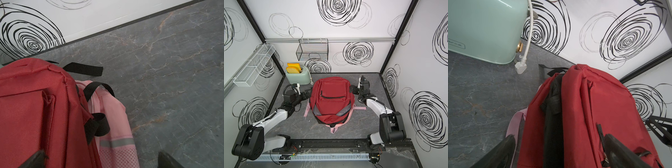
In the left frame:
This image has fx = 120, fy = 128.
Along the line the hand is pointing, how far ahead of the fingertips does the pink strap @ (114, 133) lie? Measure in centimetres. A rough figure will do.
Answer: 8 centimetres.
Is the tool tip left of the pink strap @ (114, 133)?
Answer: Yes.
